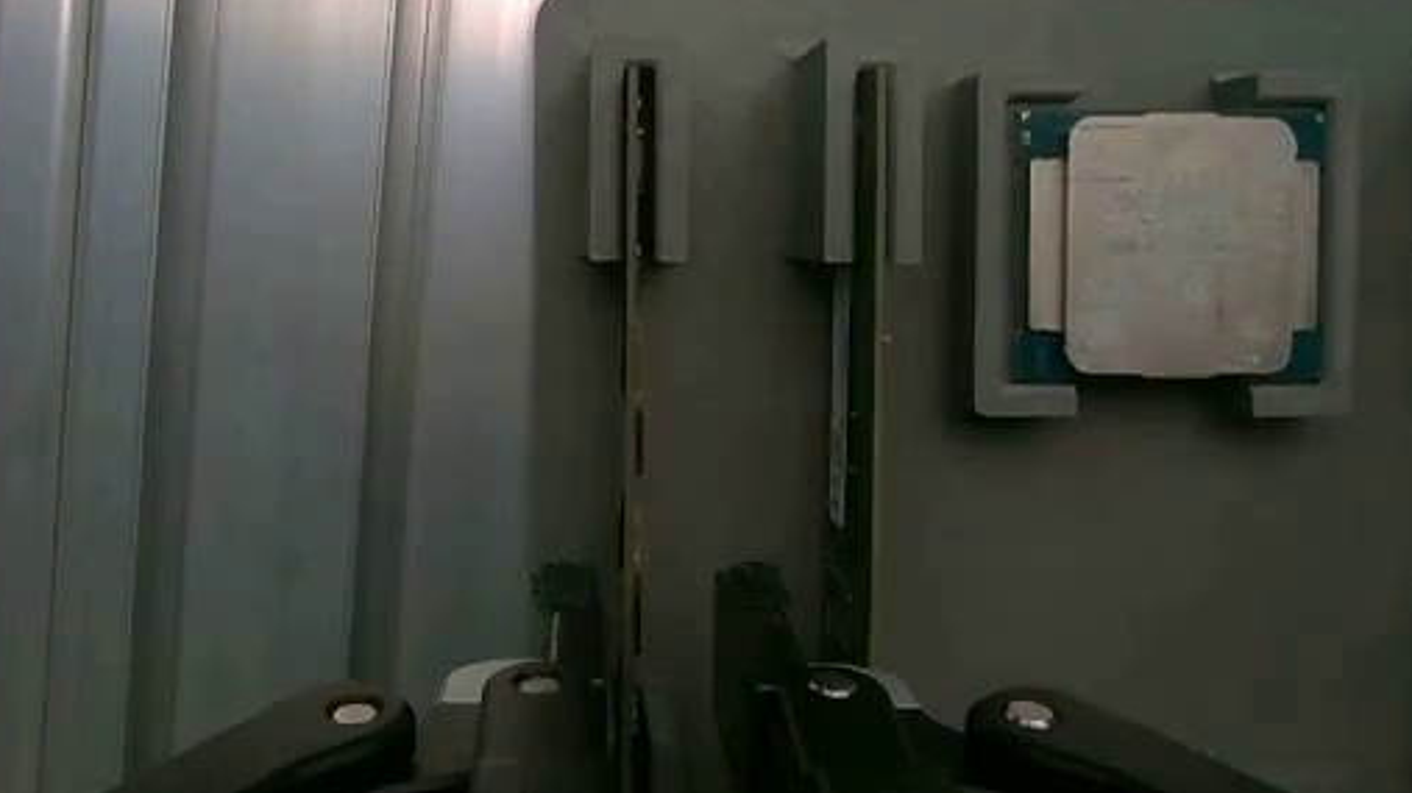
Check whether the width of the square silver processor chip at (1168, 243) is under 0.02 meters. No
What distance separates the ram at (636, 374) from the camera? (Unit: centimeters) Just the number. 17.8
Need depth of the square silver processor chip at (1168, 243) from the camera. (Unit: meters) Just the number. 0.179
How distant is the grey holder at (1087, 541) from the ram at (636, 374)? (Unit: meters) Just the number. 0.088
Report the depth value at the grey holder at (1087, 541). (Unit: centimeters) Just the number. 19.3
